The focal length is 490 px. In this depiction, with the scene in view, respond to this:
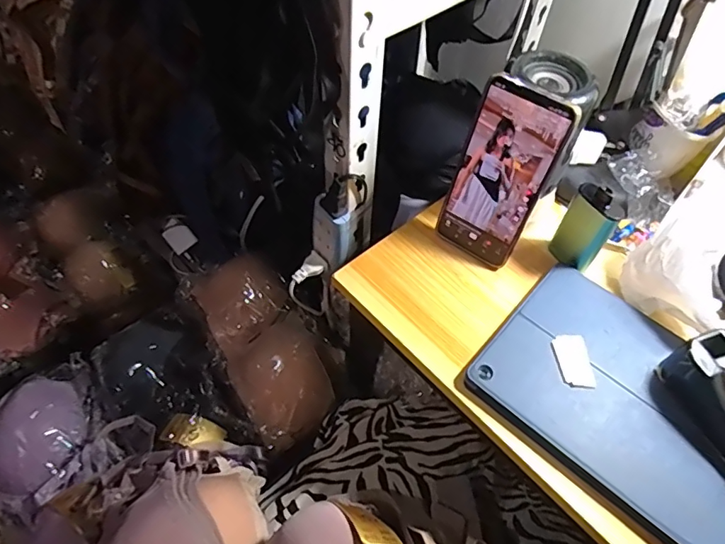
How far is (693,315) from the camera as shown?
1.312 ft

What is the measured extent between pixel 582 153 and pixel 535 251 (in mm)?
115

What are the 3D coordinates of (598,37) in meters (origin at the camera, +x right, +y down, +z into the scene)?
(0.263, -0.260, 0.534)

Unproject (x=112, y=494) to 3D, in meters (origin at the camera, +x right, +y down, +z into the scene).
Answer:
(-0.266, 0.238, 0.541)

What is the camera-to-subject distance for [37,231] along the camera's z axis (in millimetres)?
881

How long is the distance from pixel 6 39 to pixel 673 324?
1329mm

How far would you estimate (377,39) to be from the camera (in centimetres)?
35.7

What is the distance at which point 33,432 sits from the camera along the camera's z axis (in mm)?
559

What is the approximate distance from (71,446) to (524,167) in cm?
57.4

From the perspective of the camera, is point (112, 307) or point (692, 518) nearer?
point (692, 518)

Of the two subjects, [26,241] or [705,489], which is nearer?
[705,489]

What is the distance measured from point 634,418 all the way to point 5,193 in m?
1.049

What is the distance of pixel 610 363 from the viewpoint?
400 mm

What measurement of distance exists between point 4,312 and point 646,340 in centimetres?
85.9

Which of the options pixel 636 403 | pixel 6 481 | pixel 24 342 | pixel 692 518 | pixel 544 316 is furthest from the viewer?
pixel 24 342

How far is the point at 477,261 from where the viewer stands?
47.6cm

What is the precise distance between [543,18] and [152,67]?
0.481 metres

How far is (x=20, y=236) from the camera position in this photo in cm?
86.6

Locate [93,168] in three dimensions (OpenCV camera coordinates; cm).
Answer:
(-51.7, -20.0, 97.8)

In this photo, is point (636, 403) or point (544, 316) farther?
point (544, 316)

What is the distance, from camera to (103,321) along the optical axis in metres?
0.863

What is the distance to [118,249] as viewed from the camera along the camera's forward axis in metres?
0.873

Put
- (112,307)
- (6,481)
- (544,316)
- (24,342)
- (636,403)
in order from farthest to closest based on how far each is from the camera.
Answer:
(112,307) > (24,342) > (6,481) > (544,316) > (636,403)
